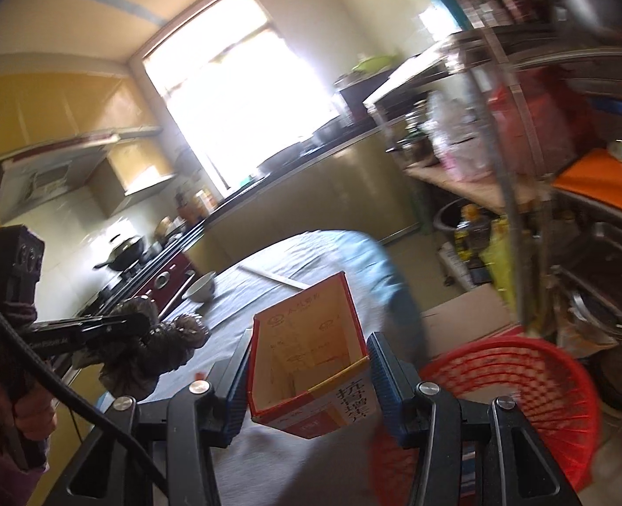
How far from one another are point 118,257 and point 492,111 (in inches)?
64.91

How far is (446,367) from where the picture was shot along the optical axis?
0.893ft

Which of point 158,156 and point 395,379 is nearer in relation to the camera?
point 395,379

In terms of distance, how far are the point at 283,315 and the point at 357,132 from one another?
156.6cm

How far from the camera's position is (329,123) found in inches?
68.03

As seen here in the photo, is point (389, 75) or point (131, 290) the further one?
point (389, 75)

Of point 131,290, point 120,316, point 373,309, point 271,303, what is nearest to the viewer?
point 120,316

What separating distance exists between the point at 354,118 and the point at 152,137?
1.705 meters

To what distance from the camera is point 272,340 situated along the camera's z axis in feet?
0.448

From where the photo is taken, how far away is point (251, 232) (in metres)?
1.744

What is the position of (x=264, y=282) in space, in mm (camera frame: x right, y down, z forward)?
(-112, 71, 638)

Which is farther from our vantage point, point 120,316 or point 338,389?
point 120,316

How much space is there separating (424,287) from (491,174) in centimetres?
83.0

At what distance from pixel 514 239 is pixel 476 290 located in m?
0.142

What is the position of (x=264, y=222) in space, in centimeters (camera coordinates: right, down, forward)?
(-30.1, -19.5, 171.3)

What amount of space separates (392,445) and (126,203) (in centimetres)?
207.2

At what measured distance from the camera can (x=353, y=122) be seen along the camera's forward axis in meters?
1.610

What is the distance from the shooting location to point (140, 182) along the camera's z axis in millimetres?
1620

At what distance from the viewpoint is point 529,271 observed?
1.297 ft

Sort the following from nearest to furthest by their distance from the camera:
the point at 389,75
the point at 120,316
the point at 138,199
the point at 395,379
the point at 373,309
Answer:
1. the point at 395,379
2. the point at 120,316
3. the point at 373,309
4. the point at 389,75
5. the point at 138,199

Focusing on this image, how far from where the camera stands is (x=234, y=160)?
7.165 feet

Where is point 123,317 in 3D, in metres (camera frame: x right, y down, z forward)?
(-0.154, 0.051, 0.177)

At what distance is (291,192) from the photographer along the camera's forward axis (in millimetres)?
1628
